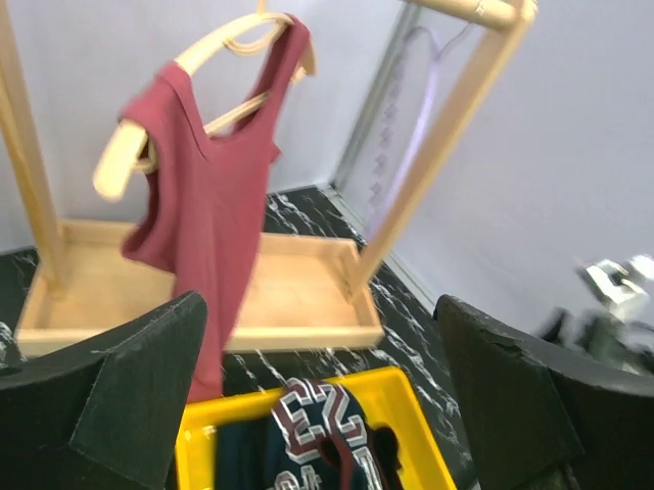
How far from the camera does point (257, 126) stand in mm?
493

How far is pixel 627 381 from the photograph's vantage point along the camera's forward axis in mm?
72

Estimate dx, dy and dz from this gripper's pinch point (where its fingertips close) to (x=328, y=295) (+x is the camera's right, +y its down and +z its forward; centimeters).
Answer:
(0.2, 7.7, 67.0)

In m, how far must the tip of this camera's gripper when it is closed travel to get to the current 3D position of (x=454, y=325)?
0.05

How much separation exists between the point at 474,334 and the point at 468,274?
32.62 inches

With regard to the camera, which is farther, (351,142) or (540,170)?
(351,142)

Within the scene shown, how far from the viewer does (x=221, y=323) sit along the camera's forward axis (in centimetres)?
60.6

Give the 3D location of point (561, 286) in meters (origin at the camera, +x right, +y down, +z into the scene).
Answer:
(0.441, 0.071, 0.748)

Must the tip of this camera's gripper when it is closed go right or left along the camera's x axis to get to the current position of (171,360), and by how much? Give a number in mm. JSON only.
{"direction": "left", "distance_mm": 44}

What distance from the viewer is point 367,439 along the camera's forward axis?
0.55m

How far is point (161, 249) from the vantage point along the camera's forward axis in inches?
17.33

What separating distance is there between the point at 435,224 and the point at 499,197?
0.554 ft

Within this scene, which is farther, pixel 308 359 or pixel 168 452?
pixel 308 359

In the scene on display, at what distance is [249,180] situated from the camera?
0.54m

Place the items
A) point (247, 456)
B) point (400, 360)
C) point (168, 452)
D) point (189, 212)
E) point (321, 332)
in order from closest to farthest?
point (168, 452) → point (189, 212) → point (247, 456) → point (321, 332) → point (400, 360)

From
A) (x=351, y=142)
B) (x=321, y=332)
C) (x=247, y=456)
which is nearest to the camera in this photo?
(x=247, y=456)

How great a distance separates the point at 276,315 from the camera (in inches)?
29.40

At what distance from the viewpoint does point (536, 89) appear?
685 millimetres

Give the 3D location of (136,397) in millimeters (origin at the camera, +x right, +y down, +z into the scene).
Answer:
(-46, 36, 95)

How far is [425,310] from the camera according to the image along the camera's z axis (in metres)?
0.88

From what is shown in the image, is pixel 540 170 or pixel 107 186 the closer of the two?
pixel 107 186

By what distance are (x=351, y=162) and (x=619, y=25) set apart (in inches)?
24.23

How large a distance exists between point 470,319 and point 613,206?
68.6 centimetres

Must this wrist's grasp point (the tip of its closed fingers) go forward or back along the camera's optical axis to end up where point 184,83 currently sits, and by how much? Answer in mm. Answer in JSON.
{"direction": "forward", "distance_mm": 169}

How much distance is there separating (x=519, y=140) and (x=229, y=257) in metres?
0.56

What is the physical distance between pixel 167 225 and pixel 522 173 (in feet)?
2.10

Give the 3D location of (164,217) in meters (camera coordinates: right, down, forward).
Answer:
(-0.167, -0.031, 0.404)
